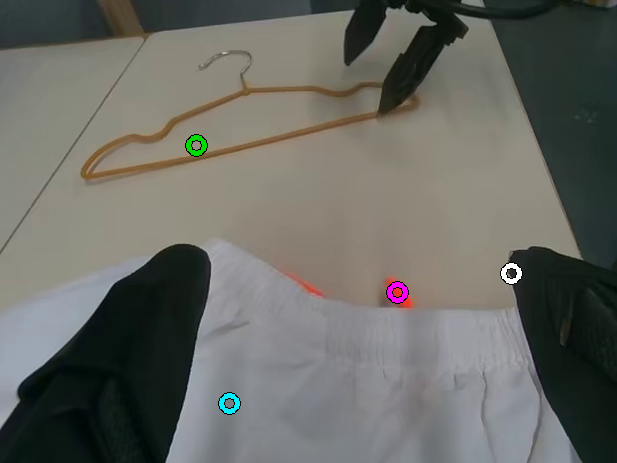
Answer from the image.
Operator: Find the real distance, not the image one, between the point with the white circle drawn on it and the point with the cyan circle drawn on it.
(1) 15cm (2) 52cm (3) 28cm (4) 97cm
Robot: (1)
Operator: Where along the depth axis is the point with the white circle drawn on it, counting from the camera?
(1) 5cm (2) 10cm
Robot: (2)
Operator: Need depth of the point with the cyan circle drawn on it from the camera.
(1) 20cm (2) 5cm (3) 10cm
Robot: (1)
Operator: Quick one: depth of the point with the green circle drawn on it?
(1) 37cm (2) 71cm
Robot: (1)
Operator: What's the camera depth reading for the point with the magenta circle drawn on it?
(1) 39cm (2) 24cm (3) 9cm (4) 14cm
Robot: (2)
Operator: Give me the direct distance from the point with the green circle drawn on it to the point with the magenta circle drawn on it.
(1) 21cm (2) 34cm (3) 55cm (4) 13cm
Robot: (1)
